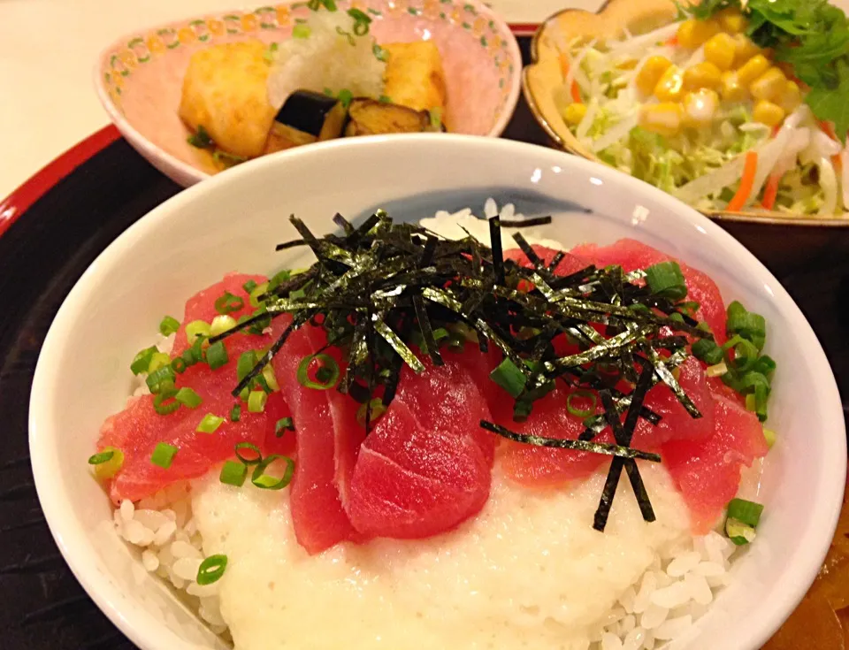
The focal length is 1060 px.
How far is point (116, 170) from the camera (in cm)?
30.4
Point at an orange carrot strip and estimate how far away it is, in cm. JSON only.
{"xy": [745, 183], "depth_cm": 29.9}
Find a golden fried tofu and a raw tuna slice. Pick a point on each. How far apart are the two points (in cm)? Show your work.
Golden fried tofu: at (229, 96), depth ≈ 30.4 cm
Raw tuna slice: at (310, 447), depth ≈ 19.2 cm
Difference across the image ≈ 9.5 cm
Depth difference = 30.4 - 19.2 = 11.2 cm
Distance = √(difference across the image² + depth difference²) = √(9.5² + 11.2²) = 14.7 cm
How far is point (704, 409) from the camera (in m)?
0.195
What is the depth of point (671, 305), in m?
0.209
